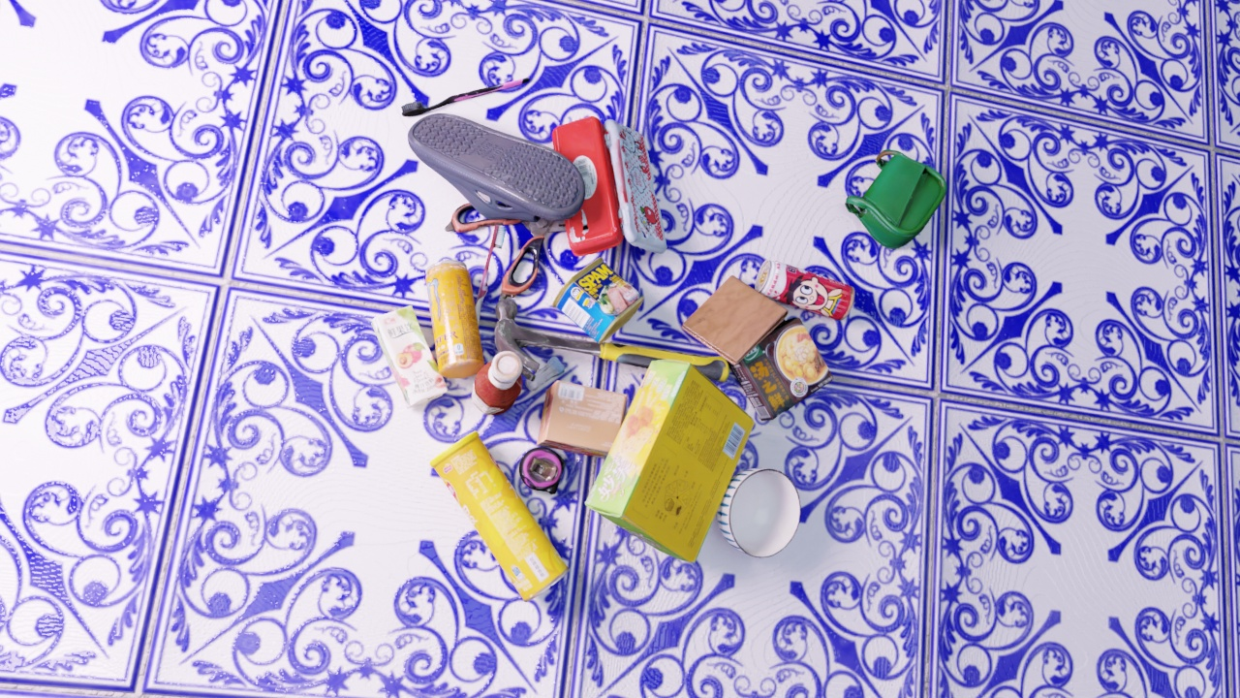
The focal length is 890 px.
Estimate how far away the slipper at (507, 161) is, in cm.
118.8
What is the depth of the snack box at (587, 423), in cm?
114.5
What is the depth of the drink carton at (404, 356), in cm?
113.8
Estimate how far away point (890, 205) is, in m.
1.29
